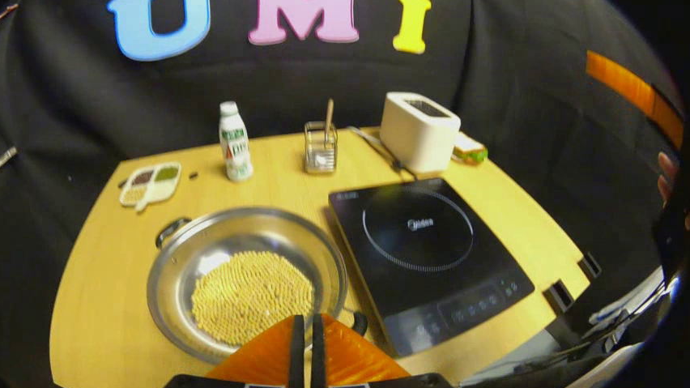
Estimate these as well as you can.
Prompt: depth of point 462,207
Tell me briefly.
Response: The depth of point 462,207 is 46.0 cm.

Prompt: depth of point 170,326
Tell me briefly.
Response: The depth of point 170,326 is 21.3 cm.

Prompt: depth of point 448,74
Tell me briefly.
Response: The depth of point 448,74 is 96.4 cm.

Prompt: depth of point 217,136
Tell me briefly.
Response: The depth of point 217,136 is 77.2 cm.

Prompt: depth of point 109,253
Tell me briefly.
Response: The depth of point 109,253 is 35.0 cm.

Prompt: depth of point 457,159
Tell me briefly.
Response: The depth of point 457,159 is 69.1 cm.

